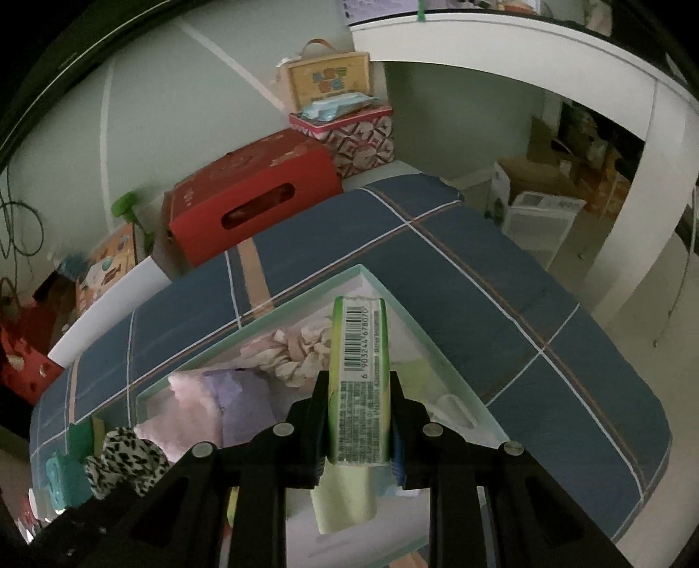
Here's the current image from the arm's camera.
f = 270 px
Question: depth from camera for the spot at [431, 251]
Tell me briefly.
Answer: Somewhere near 0.301 meters.

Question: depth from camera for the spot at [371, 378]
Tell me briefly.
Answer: Somewhere near 0.094 meters.

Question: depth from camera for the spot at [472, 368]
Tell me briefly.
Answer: Somewhere near 0.216 meters.

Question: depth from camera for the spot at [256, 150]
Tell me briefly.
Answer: Somewhere near 0.519 meters.

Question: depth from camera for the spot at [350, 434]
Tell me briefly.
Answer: Somewhere near 0.084 meters.

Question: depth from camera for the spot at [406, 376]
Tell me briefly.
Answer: Somewhere near 0.184 meters.

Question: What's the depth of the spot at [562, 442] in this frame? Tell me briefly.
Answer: 0.161 meters.

